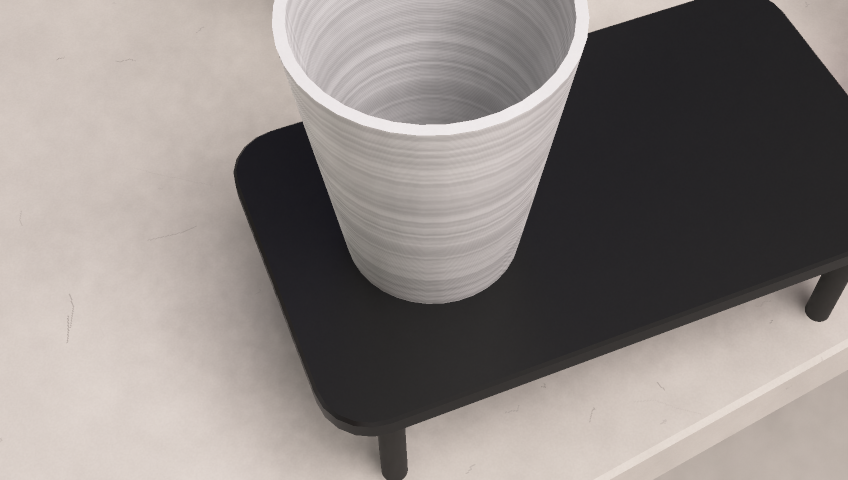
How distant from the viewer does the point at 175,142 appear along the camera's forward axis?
0.448 m

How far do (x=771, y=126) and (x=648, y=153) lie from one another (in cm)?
4.1

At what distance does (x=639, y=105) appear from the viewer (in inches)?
14.85

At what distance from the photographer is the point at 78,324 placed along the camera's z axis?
40.5 cm

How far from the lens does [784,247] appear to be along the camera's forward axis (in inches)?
13.65

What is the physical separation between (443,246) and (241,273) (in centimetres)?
13.1

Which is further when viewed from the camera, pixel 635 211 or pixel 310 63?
pixel 635 211

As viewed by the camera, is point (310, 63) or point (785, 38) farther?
point (785, 38)

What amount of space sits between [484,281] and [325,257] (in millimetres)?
48

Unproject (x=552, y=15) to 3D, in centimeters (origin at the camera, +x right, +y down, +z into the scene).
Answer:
(3.2, -5.6, 29.3)

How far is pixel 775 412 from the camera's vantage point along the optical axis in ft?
3.420

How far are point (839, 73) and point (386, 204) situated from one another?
0.252m

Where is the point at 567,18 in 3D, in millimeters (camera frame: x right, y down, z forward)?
(35, -53, 283)

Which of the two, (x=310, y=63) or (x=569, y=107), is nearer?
(x=310, y=63)

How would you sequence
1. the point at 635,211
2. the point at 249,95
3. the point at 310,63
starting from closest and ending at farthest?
1. the point at 310,63
2. the point at 635,211
3. the point at 249,95

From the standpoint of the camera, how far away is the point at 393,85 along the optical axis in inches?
13.20

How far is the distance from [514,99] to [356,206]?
59 millimetres

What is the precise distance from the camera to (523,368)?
0.326 metres

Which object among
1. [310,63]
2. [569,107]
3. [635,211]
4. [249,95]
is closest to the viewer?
[310,63]

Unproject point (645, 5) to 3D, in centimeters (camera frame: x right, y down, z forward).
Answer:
(9.1, -9.7, 48.5)

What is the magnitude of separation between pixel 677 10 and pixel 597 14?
85 millimetres

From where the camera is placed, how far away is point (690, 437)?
1.260 ft

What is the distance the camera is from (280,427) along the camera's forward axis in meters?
0.383
